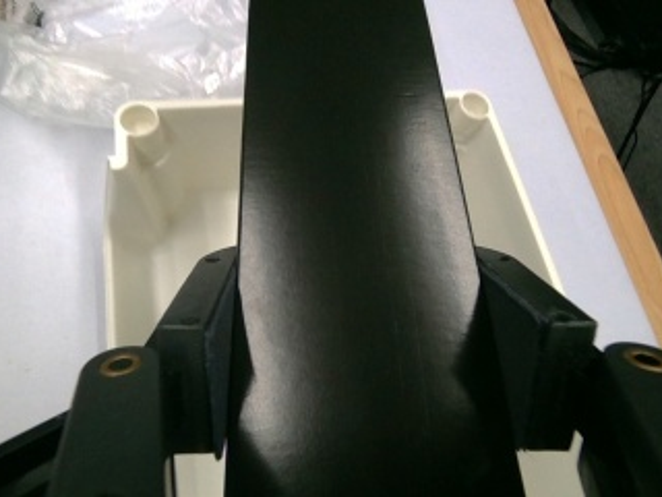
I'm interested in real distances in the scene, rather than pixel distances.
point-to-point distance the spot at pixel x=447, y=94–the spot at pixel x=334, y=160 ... 0.184 m
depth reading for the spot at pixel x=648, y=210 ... 1.306 m
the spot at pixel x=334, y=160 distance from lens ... 0.086 m
